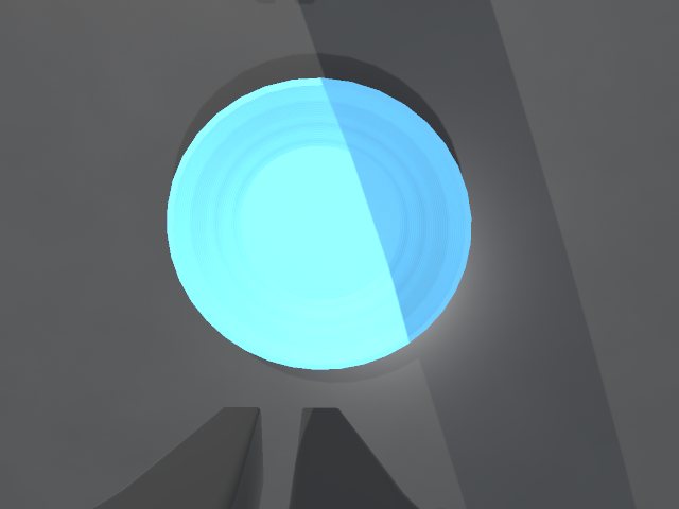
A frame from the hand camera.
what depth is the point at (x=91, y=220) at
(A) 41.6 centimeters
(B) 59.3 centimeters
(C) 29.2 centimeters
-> C
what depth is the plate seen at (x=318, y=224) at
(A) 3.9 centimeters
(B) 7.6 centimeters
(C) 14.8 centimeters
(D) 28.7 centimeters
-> D
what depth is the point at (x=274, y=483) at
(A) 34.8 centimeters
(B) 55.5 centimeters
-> A
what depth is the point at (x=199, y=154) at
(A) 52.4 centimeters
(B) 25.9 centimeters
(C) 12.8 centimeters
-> B
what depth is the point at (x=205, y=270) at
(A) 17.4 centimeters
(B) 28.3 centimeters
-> B
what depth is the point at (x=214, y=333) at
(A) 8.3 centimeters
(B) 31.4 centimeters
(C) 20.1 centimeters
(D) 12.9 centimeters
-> B
